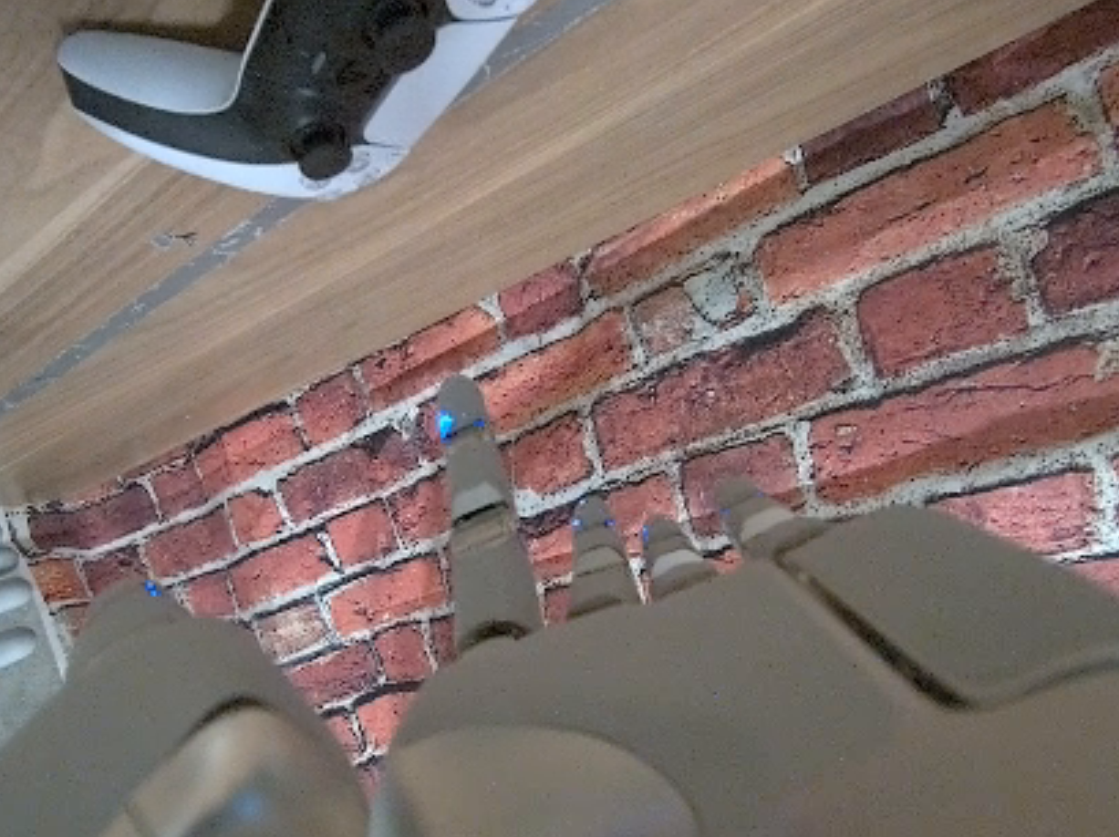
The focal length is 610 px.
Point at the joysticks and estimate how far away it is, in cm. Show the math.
Pixel: (324, 61)
Opposite edges: (64, 80), (469, 80)
Size in pixels = 469 − 64 = 405 px
True size ≈ 12.7 cm
Depth = focal length × true size ÷ size in pixels = 610 × 12.7 ÷ 405 = 19.1 cm
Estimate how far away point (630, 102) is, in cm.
33.3
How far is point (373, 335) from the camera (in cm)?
57.4
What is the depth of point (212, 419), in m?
0.686
